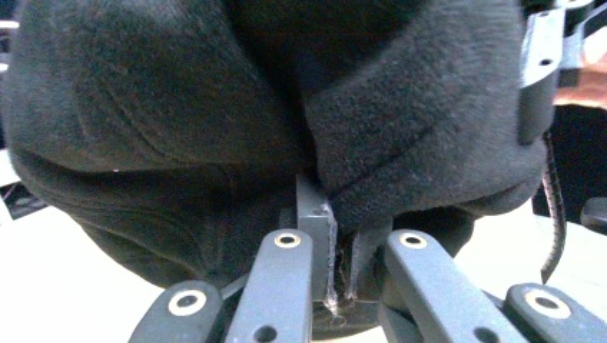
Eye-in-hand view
What's the depth of pixel <275, 240> in this frame?
=> 73 mm
Does pixel <411, 275> fall at a range of less than 90 mm from the camera?
=> yep
Find out if pixel <448, 53> is farther than 180 mm from the camera
=> nope
